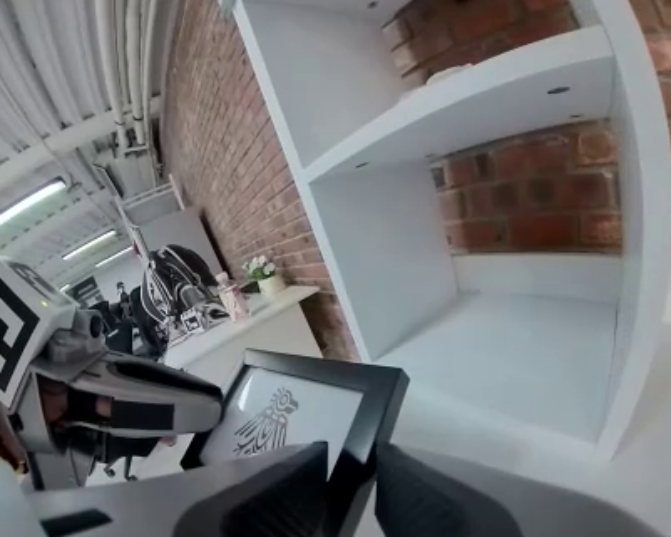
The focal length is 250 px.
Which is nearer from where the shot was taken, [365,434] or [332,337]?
[365,434]

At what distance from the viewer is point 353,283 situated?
0.298 metres

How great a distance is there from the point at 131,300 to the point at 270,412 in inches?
130.02

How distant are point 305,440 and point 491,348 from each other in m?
0.245

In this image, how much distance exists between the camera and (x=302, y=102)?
0.266 metres

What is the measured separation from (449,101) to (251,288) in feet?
5.042

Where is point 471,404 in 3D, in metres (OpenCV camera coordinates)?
(0.127, 0.123, 0.194)

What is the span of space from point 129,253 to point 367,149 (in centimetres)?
534.7

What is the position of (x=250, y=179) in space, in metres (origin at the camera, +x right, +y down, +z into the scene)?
(-0.385, -0.409, 1.126)

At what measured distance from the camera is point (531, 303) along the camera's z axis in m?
0.303

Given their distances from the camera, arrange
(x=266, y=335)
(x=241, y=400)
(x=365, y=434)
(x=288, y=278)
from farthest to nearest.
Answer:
(x=288, y=278) → (x=266, y=335) → (x=241, y=400) → (x=365, y=434)

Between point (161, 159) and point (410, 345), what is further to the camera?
point (161, 159)

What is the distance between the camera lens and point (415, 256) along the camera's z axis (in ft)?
1.193

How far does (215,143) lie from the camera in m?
1.291

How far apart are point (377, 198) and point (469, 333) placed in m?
0.212

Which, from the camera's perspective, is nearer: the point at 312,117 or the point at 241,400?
the point at 241,400

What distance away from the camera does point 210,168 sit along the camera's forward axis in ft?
4.980

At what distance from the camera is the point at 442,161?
0.453 m

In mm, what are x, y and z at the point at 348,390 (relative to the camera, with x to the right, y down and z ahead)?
(6, 62, 118)

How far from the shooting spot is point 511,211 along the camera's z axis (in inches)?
15.01

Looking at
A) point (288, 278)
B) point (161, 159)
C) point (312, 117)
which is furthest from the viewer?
point (161, 159)

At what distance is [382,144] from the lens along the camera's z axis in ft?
0.645

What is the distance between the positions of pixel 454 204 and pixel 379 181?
0.223 metres
